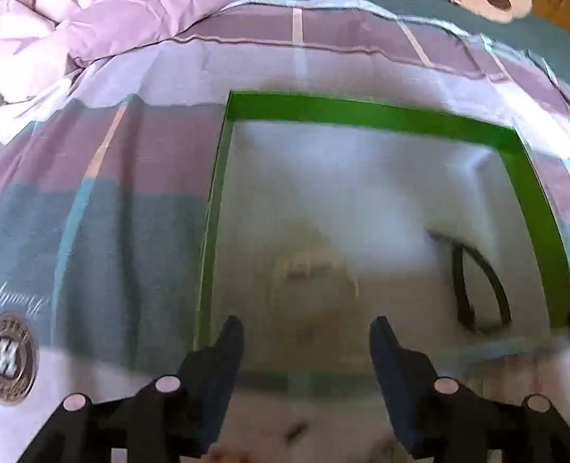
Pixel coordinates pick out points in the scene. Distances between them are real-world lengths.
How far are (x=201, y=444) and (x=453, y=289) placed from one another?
0.256 meters

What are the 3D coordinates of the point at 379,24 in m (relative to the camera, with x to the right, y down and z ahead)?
(0.159, -0.365, 0.470)

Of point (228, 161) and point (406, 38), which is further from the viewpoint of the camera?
point (406, 38)

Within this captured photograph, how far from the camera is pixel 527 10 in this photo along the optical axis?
0.633 m

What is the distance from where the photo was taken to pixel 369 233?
27.8cm

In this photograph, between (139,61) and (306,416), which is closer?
(306,416)

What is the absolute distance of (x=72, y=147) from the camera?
0.299m

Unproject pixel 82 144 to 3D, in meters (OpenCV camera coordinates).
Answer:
(-0.224, -0.097, 0.301)

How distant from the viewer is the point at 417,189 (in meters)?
0.304

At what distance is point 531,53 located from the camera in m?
0.491

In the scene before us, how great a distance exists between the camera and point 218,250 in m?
0.263

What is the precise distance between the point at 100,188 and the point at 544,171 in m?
0.532

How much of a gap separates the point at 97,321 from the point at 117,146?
0.568ft

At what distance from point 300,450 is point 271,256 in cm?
15.2

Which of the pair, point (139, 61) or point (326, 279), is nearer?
point (326, 279)

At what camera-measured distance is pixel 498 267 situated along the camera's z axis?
0.267 m

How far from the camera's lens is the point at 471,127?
0.874 ft

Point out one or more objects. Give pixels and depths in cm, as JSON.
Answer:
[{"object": "cream watch", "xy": [316, 286], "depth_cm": 25.2}, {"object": "green tray", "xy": [368, 117], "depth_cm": 26.8}]
